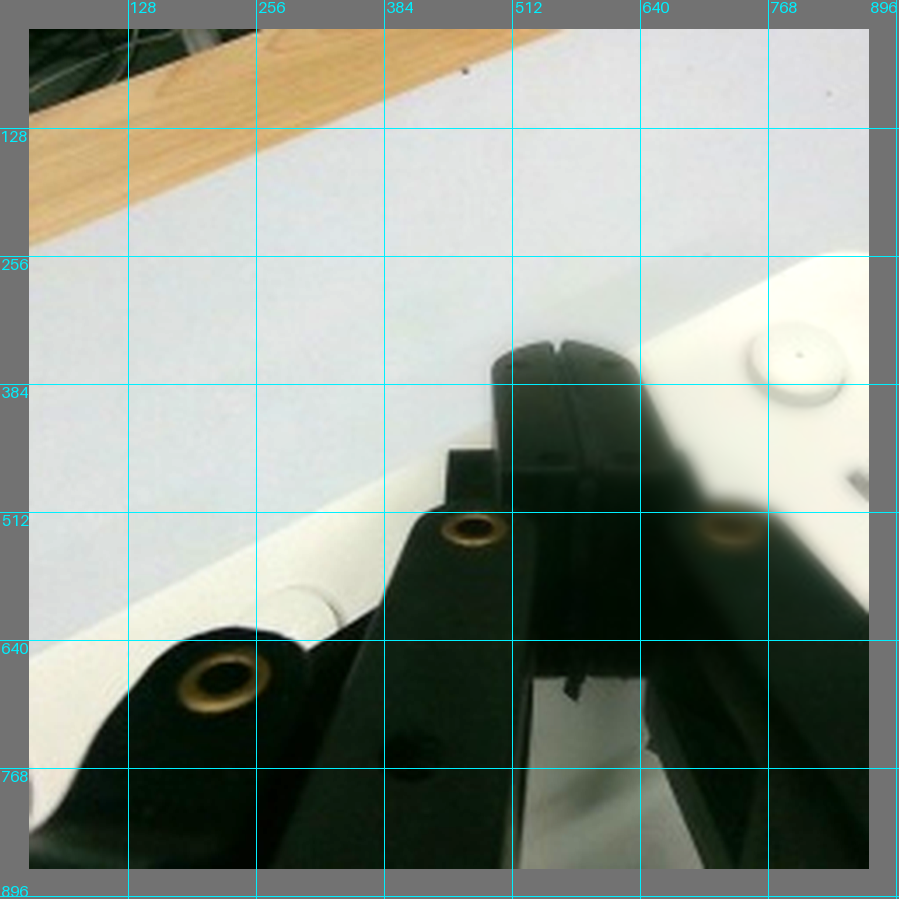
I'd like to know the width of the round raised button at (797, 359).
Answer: roughly 15 mm
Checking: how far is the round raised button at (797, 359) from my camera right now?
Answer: 116 mm, roughly.
